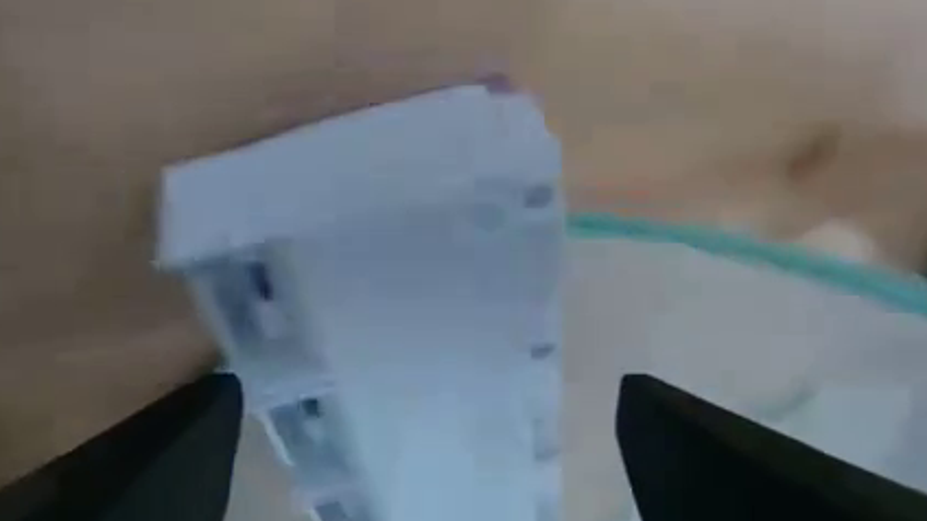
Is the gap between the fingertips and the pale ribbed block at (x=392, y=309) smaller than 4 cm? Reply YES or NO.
YES.

